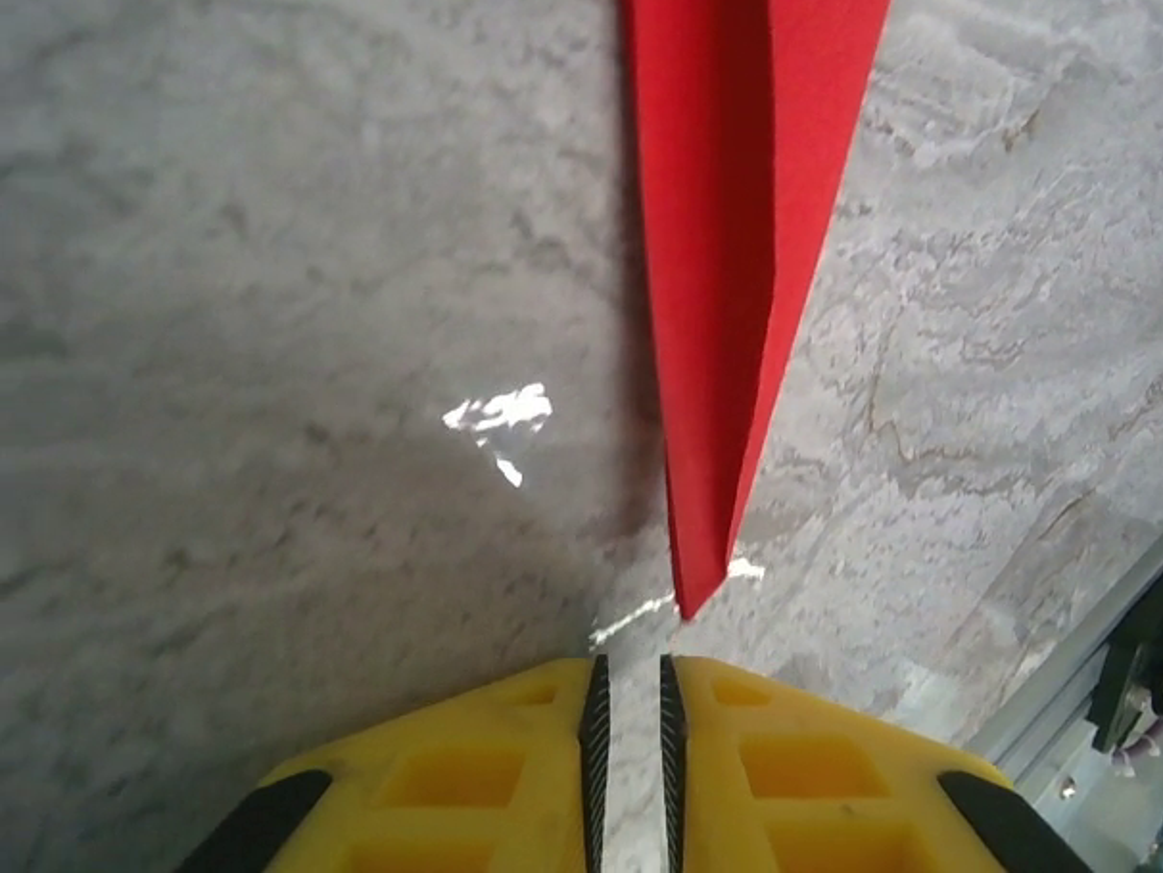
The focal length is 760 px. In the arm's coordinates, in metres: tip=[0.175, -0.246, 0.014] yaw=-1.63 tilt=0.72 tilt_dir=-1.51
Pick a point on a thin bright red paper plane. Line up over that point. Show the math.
Thin bright red paper plane: pixel (753, 43)
Where the gripper would land: (604, 672)
Offset right in the image ≈ 0.015 m
Offset up in the image ≈ 0.073 m
Image right, in the arm's axes = (cos(yaw), sin(yaw)) = (cos(-1.63), sin(-1.63)) = (-0.059, -0.998)
Image up, in the arm's axes = (-sin(yaw), cos(yaw)) = (0.998, -0.059)
Move = offset right × image right + offset up × image up = 0.015 × (-0.059, -0.998) + 0.073 × (0.998, -0.059) = (0.072, -0.019) m
Target = tip + move = (0.175, -0.246) + (0.072, -0.019) = (0.247, -0.265) m
Length of the move = √(0.072² + (-0.019)²) = 0.074 m
Lined up before moving (within 0.02 m)? 0.074 ≥ 0.02, so no
